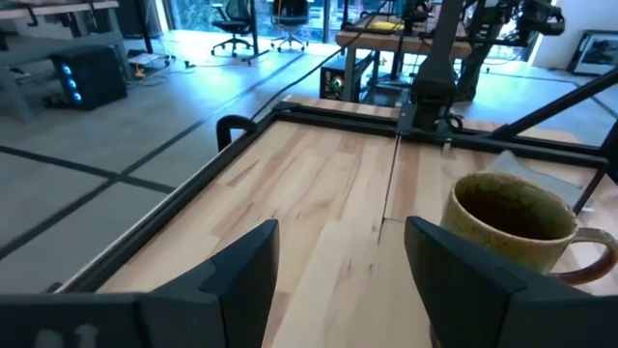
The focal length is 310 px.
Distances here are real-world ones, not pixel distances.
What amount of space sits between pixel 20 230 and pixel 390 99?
8.811 ft

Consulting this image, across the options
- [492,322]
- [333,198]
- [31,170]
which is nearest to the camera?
[492,322]

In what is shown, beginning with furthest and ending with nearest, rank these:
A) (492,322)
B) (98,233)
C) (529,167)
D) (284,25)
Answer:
(284,25) → (98,233) → (529,167) → (492,322)

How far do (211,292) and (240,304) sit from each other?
11mm

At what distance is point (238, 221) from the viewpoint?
1.592ft

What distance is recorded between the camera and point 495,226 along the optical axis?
0.326 metres

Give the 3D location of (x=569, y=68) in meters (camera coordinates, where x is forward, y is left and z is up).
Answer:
(4.546, -3.778, 1.603)

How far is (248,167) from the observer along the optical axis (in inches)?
24.19

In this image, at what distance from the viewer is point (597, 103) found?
132.60 inches

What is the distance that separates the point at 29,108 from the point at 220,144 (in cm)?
304.1

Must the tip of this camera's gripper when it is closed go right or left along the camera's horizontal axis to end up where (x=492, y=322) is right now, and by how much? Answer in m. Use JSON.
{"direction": "right", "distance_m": 0.026}

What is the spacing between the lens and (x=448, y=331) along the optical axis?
0.080 meters

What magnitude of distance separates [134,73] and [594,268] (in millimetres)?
4029

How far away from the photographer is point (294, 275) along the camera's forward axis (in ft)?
1.325

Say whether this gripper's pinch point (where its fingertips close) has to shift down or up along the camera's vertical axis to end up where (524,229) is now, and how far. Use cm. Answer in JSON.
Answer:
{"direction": "down", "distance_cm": 3.3}

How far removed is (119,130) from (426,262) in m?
2.858

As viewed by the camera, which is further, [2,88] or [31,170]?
[2,88]

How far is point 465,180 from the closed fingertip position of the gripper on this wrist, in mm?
253

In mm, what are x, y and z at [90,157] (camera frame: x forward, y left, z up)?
(2103, 1505, 137)

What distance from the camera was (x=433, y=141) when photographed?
2.349 ft

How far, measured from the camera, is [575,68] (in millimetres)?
4475

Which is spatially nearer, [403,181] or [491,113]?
[403,181]

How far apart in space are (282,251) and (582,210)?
51.9 cm

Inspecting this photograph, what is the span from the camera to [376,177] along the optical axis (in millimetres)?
599

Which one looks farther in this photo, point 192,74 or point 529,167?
point 192,74

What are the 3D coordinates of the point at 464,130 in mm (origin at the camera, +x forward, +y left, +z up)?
(741, -364, 110)

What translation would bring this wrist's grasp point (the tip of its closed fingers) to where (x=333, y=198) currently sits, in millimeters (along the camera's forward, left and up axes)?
(433, -27, -18)
